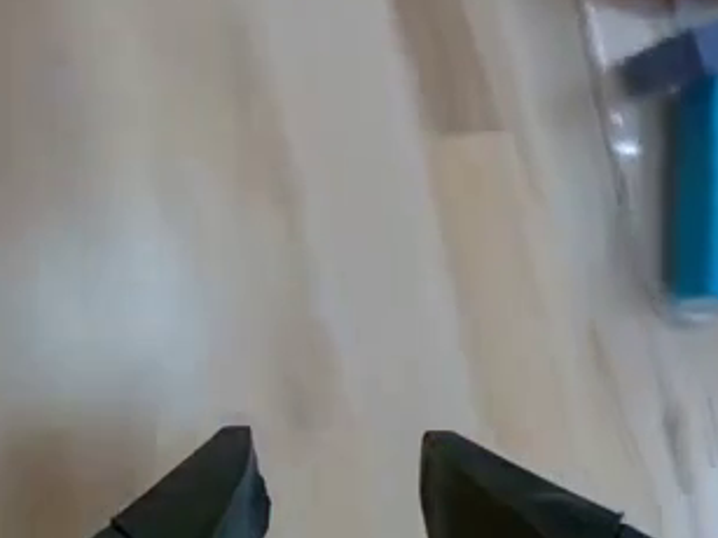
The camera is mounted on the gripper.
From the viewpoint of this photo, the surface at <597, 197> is 10.1in away.
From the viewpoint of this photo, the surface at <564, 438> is 9.2in away.
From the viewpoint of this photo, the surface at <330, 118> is 8.1in away.
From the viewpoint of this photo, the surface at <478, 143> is 9.2in away.
